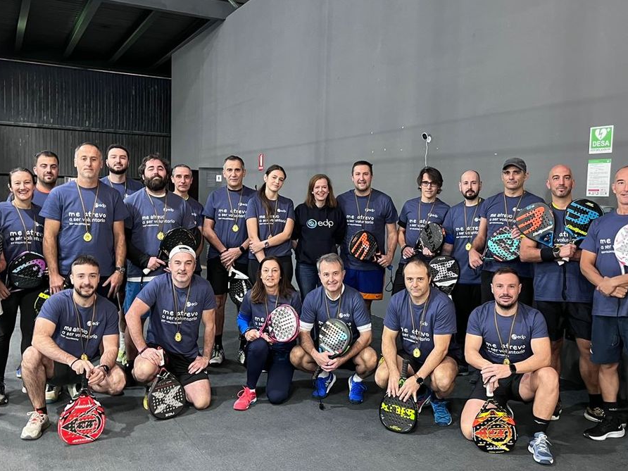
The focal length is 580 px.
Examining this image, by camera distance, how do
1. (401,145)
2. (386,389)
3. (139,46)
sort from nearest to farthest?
1. (386,389)
2. (401,145)
3. (139,46)

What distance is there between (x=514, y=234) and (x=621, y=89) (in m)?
1.33

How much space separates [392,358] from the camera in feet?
12.0

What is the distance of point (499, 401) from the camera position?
3.28m

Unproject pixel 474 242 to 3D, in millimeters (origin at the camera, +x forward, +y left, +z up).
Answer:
(4308, -1195, -53)

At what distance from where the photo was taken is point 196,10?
34.2 feet

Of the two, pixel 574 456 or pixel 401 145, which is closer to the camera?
pixel 574 456

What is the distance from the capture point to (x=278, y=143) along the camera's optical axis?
28.9 feet

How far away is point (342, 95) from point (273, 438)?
496cm

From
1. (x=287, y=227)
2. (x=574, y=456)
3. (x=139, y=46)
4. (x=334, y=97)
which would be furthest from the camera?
(x=139, y=46)

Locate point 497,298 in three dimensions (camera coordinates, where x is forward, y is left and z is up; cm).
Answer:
(337, -107, -37)

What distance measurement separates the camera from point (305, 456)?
3.05m

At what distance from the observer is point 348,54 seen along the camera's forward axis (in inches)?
282

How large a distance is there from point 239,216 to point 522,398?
256 centimetres

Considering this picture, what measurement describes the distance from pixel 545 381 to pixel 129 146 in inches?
539

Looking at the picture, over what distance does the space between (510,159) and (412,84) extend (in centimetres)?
192

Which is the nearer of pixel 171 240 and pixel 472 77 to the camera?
pixel 171 240

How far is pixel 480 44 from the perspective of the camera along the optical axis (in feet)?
17.2

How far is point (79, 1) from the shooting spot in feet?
34.7

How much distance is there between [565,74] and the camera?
4493mm

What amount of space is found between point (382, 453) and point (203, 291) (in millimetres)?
1579

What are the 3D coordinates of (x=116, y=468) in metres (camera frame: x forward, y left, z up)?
(2.88, 0.98, -1.15)

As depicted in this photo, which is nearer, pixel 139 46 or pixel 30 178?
pixel 30 178
